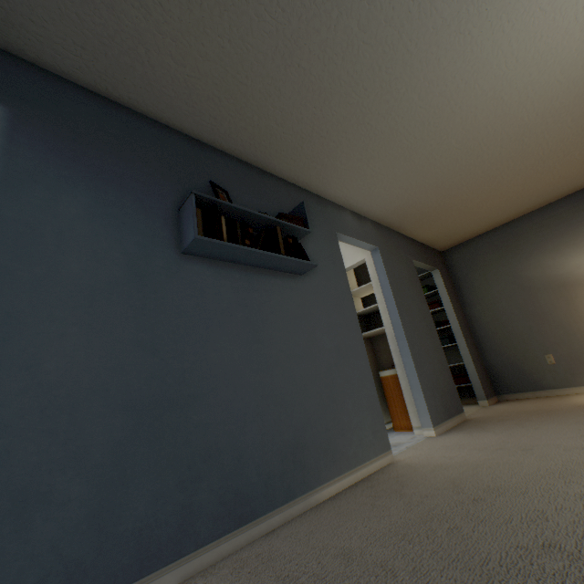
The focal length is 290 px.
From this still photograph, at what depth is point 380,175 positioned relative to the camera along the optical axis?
9.55ft

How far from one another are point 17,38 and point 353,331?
2737 mm

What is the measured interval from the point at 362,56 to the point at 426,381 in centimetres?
294

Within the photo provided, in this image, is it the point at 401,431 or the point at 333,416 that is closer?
the point at 333,416

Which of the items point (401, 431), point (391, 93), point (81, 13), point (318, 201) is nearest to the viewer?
point (81, 13)

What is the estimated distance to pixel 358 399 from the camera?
2.30m

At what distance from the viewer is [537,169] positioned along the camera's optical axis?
3.29 m

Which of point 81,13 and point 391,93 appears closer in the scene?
point 81,13

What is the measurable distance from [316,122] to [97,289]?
6.13 feet

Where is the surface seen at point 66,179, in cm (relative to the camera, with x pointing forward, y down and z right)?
(145, -56, -112)

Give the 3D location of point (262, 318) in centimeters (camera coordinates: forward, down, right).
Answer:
(196, 18, -20)

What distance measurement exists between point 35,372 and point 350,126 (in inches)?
96.8

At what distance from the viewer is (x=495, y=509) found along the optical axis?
1295 millimetres

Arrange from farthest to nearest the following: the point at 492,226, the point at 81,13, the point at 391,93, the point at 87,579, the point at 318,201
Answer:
1. the point at 492,226
2. the point at 318,201
3. the point at 391,93
4. the point at 81,13
5. the point at 87,579

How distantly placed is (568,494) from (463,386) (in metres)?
3.77

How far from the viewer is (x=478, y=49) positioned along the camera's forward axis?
1896 mm

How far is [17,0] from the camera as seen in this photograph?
1.32 metres

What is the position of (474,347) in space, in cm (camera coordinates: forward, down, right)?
(451, 85, 281)

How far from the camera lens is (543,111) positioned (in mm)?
2496

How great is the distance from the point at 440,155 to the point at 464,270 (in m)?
2.69

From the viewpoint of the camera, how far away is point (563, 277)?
12.9ft

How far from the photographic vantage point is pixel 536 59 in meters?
2.03
